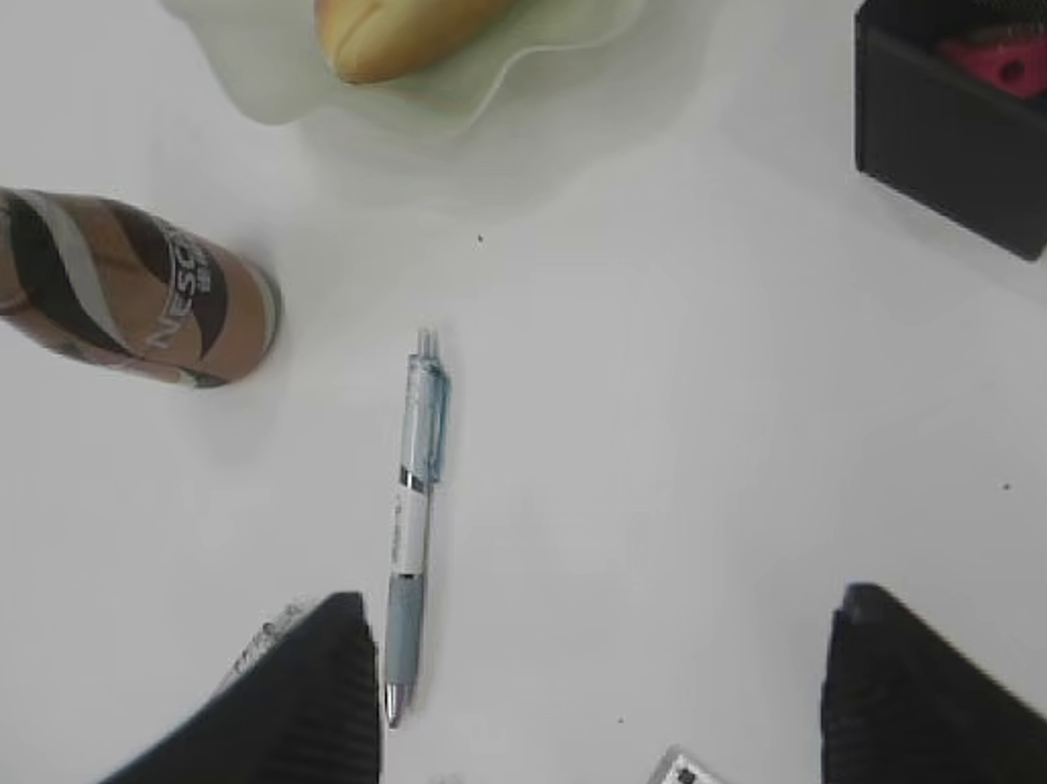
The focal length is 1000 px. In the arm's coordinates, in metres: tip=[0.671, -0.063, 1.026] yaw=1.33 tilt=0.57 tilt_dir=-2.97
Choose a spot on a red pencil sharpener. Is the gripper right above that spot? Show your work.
Red pencil sharpener: at (1011, 58)
Going straight down, the gripper lands at: (751, 539)
Gap right in the image ≈ 0.084 m
Gap up in the image ≈ 0.147 m
Image right, in the arm's axes = (cos(yaw), sin(yaw)) = (cos(1.33), sin(1.33)) = (0.238, 0.971)
Image up, in the arm's axes = (-sin(yaw), cos(yaw)) = (-0.971, 0.238)
Move = gap right * image right + gap up * image up = 0.084 * (0.238, 0.971) + 0.147 * (-0.971, 0.238) = (-0.123, 0.117) m
Target = tip + move = (0.671, -0.063) + (-0.123, 0.117) = (0.548, 0.054) m
Length of the move = sqrt((-0.123)^2 + 0.117^2) = 0.170 m
Lined up (within 0.02 m)? 0.170 >= 0.02, so no
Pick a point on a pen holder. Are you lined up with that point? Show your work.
Pen holder: at (1001, 161)
Going straight down, the gripper lands at: (751, 539)
Gap right in the image ≈ 0.076 m
Gap up in the image ≈ 0.106 m
Image right, in the arm's axes = (cos(yaw), sin(yaw)) = (cos(1.33), sin(1.33)) = (0.238, 0.971)
Image up, in the arm's axes = (-sin(yaw), cos(yaw)) = (-0.971, 0.238)
Move = gap right * image right + gap up * image up = 0.076 * (0.238, 0.971) + 0.106 * (-0.971, 0.238) = (-0.085, 0.099) m
Target = tip + move = (0.671, -0.063) + (-0.085, 0.099) = (0.586, 0.036) m
Length of the move = sqrt((-0.085)^2 + 0.099^2) = 0.130 m
Lined up (within 0.02 m)? 0.130 >= 0.02, so no
